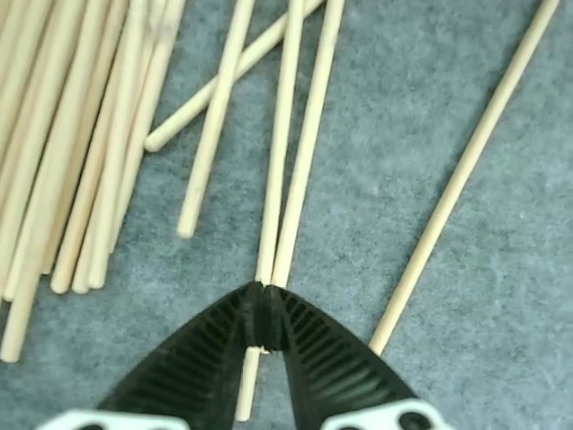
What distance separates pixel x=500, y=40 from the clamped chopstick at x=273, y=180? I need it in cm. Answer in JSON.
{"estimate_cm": 10.4}
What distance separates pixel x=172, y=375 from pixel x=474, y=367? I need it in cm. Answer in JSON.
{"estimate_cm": 12.7}
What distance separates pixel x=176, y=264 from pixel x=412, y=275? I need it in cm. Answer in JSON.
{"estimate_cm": 9.0}
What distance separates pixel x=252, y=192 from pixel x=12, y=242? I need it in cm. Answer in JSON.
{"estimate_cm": 8.5}
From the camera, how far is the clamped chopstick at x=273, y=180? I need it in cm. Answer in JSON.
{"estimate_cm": 15.0}
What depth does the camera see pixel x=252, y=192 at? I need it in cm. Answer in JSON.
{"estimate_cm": 15.3}
